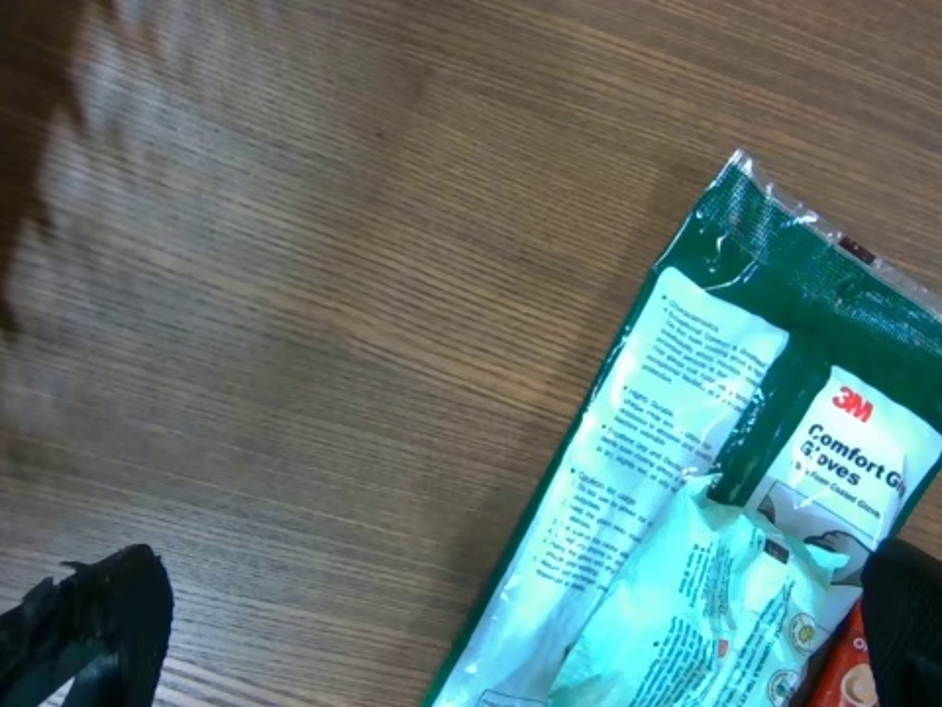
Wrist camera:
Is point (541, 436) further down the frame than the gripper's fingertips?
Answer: No
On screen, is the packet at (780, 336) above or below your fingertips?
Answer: Above
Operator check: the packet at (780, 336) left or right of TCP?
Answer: right
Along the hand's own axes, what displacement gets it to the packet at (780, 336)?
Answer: Right by 90 mm; down by 22 mm; forward by 137 mm
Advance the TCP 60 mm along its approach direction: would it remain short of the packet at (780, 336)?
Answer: Yes
